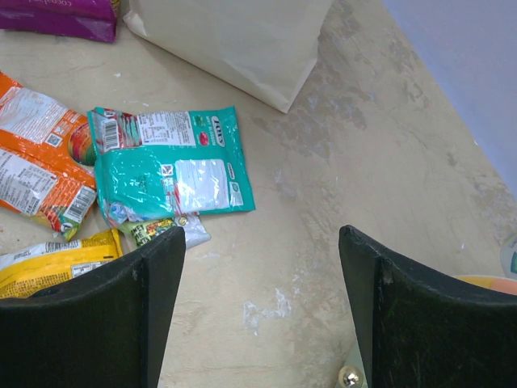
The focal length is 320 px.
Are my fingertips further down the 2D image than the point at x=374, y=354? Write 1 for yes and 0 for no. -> 0.
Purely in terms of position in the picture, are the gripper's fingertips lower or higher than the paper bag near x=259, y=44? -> In the picture, the gripper's fingertips appear lower than the paper bag near x=259, y=44.
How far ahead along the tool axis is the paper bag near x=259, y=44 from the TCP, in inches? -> I'd say 10.7 in.
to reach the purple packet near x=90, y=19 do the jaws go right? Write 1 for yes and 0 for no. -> 0
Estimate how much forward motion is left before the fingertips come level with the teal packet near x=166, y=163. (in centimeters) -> Still 16.5 cm.
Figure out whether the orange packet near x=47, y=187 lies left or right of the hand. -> Easy: left.
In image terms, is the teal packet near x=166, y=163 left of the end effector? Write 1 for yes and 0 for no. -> 1
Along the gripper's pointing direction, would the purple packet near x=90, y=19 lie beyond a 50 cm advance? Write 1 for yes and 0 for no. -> 0
